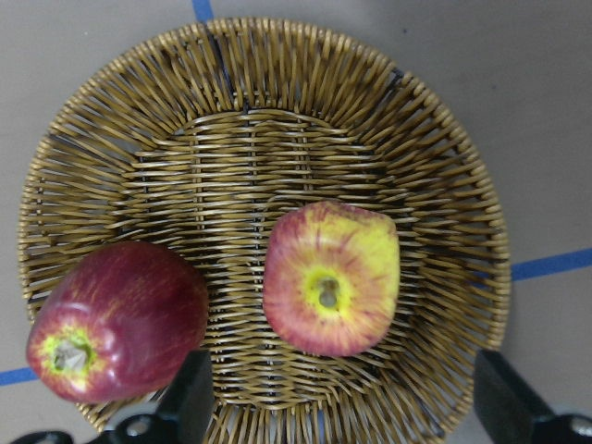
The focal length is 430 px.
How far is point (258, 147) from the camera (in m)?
0.236
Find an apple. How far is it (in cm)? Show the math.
Pixel: (331, 272)
Edges: (322, 354), (340, 202)
Span in pixels = sqrt((340 - 322)**2 + (354 - 202)**2) = 153 px
Real span ~ 6.6 cm
Depth = focal length * real span / span in pixels = 430 * 6.6 / 153 = 18.5 cm
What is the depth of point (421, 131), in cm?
20.3
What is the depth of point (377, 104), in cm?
20.8
